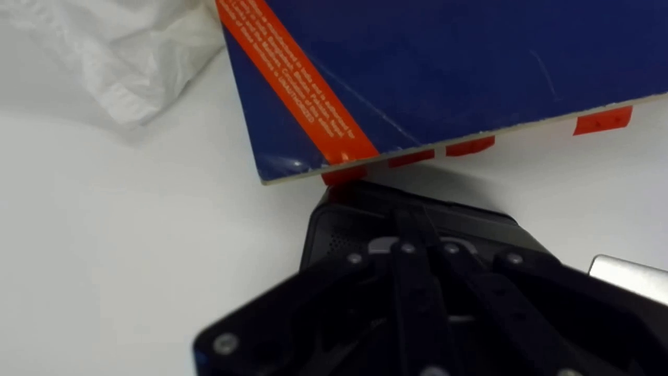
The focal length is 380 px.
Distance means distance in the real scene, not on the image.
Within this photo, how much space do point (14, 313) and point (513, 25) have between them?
395 millimetres

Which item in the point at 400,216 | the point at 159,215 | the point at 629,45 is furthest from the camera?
the point at 159,215

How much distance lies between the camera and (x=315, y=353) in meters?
0.105

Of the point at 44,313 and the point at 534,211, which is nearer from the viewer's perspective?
the point at 534,211

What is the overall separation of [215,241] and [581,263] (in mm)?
242

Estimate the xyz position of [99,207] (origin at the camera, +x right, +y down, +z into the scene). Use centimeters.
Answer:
(-16.9, 1.3, 27.3)

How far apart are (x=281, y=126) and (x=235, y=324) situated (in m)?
0.122

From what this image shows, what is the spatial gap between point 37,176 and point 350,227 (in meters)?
0.238

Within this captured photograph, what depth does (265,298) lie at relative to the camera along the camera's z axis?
0.101 m

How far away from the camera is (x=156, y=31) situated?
0.209m

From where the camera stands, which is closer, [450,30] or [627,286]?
[450,30]

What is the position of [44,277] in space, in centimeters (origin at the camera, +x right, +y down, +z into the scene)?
(-22.1, 6.6, 28.9)

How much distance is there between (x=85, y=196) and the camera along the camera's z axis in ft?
0.895

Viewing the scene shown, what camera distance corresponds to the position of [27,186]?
10.89 inches

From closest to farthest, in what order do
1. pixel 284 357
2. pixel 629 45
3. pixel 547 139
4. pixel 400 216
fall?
pixel 284 357
pixel 400 216
pixel 629 45
pixel 547 139

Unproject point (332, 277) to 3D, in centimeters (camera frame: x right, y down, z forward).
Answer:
(-0.1, 2.5, 11.1)

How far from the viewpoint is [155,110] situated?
0.784 ft

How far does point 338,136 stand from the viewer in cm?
19.4

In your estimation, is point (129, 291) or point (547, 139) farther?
point (129, 291)

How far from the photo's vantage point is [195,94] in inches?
9.78

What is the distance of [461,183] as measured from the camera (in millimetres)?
242

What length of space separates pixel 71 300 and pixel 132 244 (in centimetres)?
7.2

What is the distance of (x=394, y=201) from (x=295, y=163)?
6.1 centimetres
